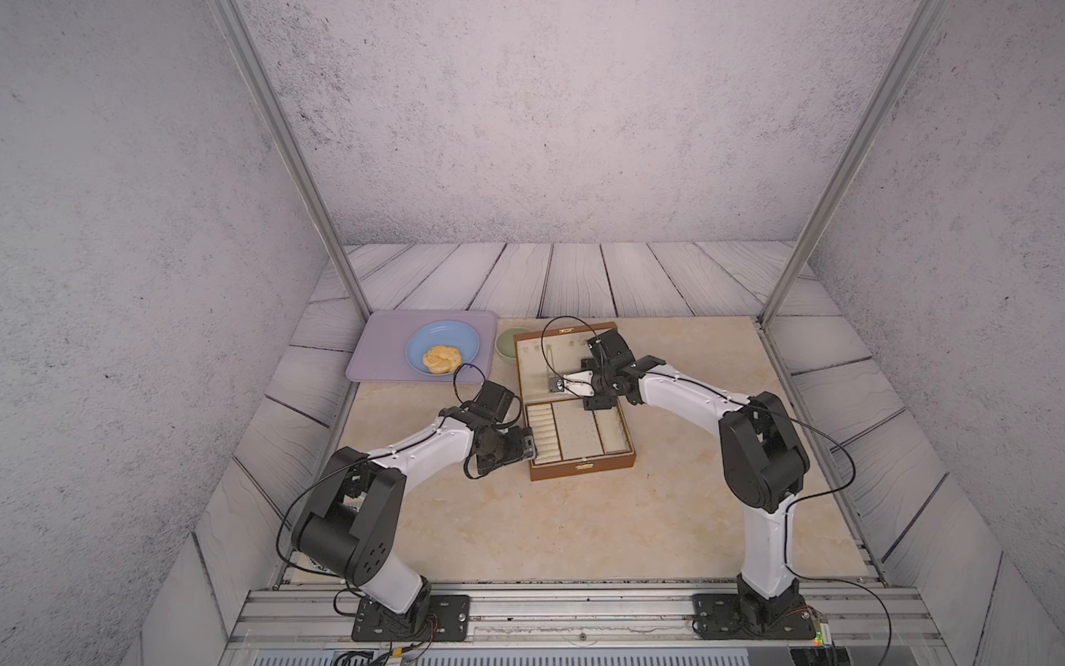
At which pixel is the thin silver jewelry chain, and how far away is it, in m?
(460, 493), 0.903 m
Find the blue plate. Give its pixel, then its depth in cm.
(439, 332), 119.0 cm
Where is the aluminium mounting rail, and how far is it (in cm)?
(635, 616), 75.8 cm
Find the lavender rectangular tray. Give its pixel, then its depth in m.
(390, 331), 1.208 m
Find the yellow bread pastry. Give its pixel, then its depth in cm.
(440, 359), 109.6 cm
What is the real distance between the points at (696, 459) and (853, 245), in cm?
58.3
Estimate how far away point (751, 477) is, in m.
0.519
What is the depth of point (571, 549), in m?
0.827
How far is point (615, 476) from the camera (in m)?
0.922
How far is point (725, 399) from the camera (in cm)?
57.9
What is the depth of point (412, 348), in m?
1.143
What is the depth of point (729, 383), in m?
1.092
